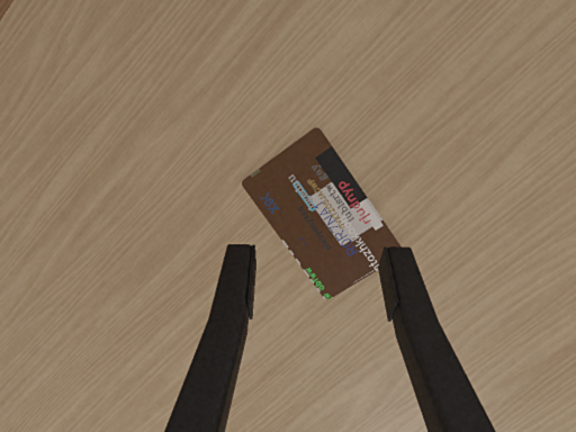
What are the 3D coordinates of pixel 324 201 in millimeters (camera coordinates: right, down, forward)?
(20, -8, 222)

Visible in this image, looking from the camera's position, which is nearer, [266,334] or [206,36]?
[206,36]

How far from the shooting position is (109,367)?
0.870 ft

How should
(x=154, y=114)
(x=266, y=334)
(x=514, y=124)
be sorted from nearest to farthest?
1. (x=514, y=124)
2. (x=154, y=114)
3. (x=266, y=334)

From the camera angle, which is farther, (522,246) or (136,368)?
(136,368)

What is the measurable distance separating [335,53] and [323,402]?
206 mm

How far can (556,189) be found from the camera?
0.205 m

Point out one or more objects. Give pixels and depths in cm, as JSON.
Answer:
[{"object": "card", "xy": [321, 214], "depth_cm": 22.3}]

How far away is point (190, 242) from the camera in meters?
0.238

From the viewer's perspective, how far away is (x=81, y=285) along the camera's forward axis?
25.4cm

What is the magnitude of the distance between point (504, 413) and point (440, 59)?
0.206 m

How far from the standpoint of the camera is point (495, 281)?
22.0 centimetres

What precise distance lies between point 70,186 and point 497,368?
27.5cm

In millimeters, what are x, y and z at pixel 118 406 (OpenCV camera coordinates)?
(-115, 130, 271)

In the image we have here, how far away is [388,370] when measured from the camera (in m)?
0.239

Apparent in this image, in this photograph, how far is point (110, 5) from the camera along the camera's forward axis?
0.215 metres

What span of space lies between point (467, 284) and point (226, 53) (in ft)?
0.599

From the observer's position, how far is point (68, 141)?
23.5 cm
